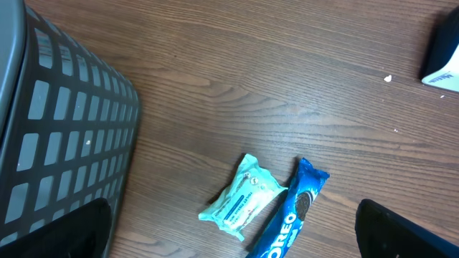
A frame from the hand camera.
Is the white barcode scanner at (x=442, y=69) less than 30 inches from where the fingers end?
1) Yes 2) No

1) Yes

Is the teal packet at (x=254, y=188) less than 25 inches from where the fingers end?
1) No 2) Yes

2) Yes

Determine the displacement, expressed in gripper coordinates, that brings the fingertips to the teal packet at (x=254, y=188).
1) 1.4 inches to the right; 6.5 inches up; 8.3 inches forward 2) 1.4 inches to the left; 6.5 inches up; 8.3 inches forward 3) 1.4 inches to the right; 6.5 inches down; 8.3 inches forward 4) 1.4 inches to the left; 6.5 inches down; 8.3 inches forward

3) 1.4 inches to the right; 6.5 inches down; 8.3 inches forward

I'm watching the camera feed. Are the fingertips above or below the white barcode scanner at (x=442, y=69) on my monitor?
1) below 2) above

1) below

